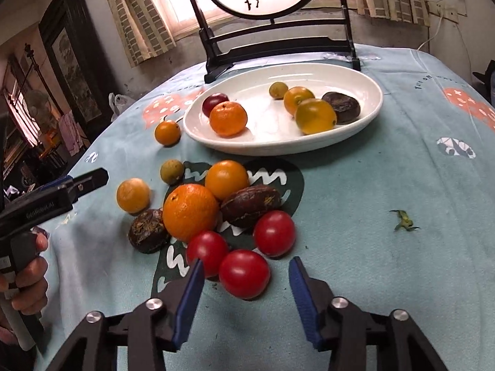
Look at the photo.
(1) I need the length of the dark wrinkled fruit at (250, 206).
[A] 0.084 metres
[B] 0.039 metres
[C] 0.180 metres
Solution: [B]
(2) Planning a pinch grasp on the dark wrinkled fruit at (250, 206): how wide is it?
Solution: 0.022 metres
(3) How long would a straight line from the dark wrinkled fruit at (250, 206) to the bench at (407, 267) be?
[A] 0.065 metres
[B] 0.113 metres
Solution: [B]
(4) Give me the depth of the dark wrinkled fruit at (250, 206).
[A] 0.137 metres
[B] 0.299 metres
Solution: [A]
